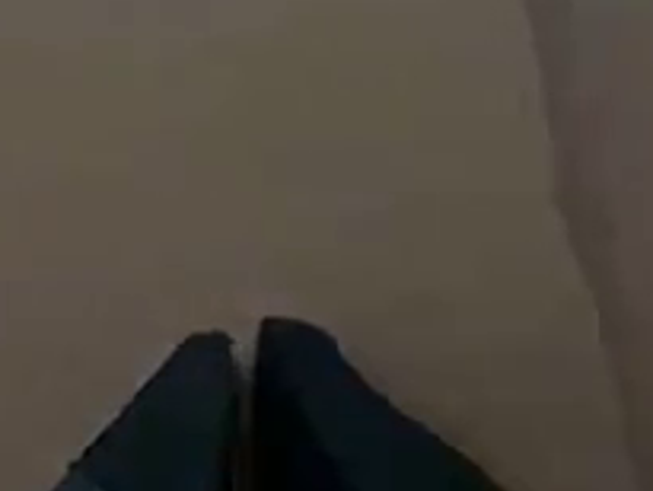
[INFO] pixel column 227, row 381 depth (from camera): 3.7 inches
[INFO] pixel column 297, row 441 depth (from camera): 3.4 inches
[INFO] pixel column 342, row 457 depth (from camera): 3.1 inches
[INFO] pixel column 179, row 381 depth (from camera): 3.6 inches
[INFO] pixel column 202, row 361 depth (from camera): 3.9 inches
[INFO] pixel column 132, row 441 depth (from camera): 3.1 inches
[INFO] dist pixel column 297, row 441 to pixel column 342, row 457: 0.3 inches
